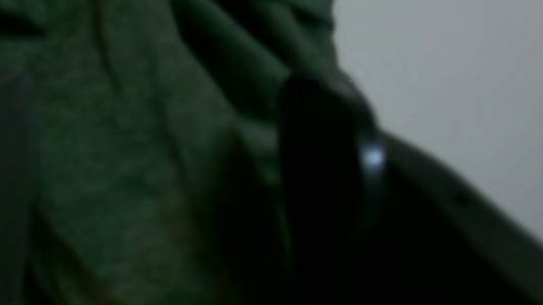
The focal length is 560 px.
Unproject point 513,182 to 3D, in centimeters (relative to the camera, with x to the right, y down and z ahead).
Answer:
(5.8, 0.7, 15.5)

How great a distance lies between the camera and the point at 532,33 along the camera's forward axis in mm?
157

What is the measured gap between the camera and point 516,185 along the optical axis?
0.507 ft

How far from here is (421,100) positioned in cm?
16.2

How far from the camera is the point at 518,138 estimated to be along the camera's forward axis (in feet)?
0.511

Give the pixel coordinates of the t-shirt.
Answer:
[136,197]

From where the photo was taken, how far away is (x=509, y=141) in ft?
0.512

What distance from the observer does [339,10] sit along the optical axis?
0.156m

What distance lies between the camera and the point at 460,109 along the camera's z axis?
0.160 metres

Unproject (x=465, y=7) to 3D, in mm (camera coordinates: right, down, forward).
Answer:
(49, -38, 162)

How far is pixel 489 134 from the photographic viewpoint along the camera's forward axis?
0.517 ft
